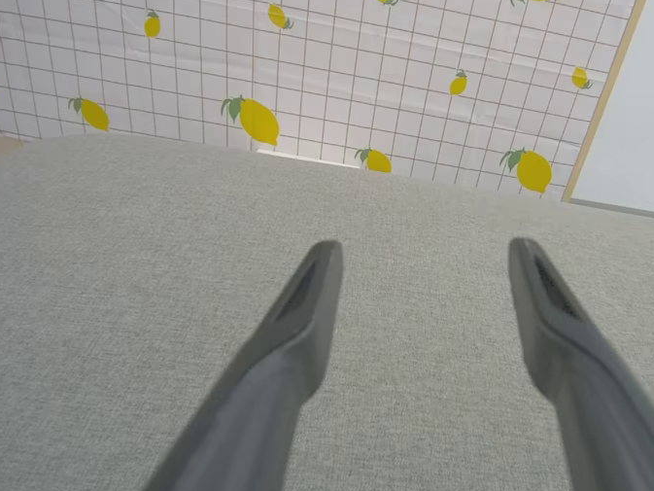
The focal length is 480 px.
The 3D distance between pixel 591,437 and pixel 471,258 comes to 12 inches.
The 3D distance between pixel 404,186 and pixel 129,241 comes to 10 inches.
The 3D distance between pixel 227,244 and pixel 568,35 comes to 31 inches.
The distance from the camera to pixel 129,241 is 14 inches.
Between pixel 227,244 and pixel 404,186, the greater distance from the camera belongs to pixel 404,186.
